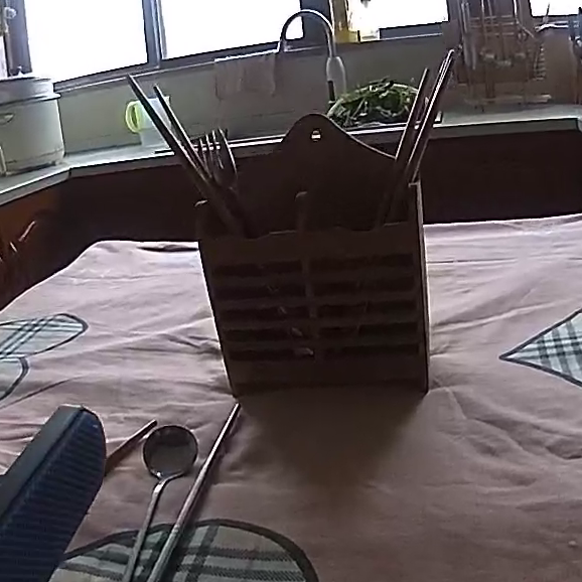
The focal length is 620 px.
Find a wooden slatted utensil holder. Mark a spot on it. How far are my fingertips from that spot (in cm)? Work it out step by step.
Where the fingertips would meet: pixel (363, 402), depth ≈ 12.9 cm
Wooden slatted utensil holder: pixel (308, 306), depth ≈ 40.2 cm
Forward = object depth - fingertip depth = 40.2 - 12.9 = 27.3 cm
Right of the fingertips ≈ -3.4 cm
Down from the fingertips ≈ 1.2 cm
Total distance = √(forward² + right² + down²) = √(27.3² + (-3.4)² + 1.2²) = 27.5 cm
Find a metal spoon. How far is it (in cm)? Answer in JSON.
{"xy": [169, 447], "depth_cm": 34.9}
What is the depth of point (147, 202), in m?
1.66
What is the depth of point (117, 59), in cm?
234.8
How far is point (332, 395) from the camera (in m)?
0.41
